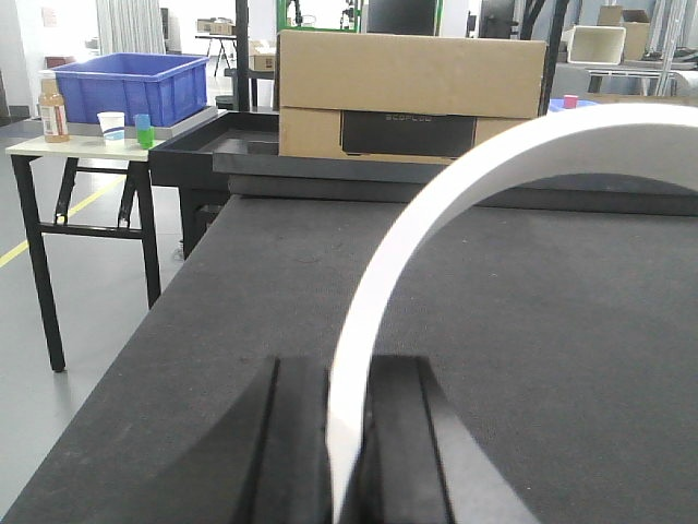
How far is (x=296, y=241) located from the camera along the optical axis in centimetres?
82.5

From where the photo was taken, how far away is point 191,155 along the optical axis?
1.385m

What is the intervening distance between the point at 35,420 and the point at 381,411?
1.869 meters

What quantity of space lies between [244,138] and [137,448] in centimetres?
141.9

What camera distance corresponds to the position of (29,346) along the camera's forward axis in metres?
1.979

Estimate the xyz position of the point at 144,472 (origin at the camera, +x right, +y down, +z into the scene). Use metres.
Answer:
(-0.144, 0.178, 0.411)

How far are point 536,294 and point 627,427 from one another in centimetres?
24.0

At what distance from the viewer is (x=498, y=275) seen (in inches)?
28.99

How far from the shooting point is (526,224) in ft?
3.026

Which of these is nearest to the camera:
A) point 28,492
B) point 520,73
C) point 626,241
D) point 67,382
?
point 28,492

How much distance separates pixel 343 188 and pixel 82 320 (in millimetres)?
1576

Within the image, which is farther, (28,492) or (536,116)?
(536,116)

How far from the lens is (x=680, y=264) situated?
31.01 inches

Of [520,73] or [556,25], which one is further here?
[556,25]

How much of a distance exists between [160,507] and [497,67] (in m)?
0.971

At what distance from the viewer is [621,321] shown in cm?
63.7

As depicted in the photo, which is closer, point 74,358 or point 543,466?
point 543,466

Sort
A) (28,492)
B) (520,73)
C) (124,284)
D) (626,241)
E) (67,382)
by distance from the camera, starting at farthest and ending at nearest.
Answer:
(124,284)
(67,382)
(520,73)
(626,241)
(28,492)

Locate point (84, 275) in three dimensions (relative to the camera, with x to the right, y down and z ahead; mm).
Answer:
(-1143, 179, 2482)

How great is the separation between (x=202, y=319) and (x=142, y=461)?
8.29 inches

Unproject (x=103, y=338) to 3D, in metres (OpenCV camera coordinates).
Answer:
(-0.863, 0.382, 2.023)

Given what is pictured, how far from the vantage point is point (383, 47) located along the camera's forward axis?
0.931m

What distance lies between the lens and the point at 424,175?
3.193ft
